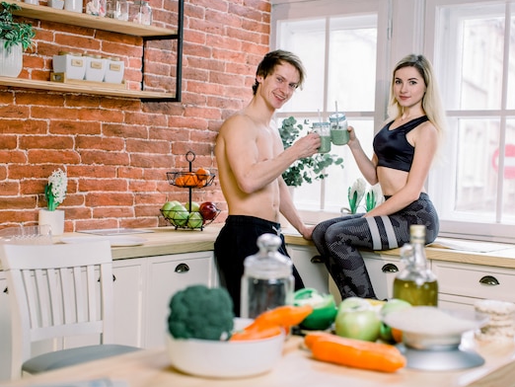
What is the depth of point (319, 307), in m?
1.92
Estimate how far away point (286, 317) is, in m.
1.66
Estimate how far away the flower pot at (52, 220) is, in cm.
367.4
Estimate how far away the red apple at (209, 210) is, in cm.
425.4
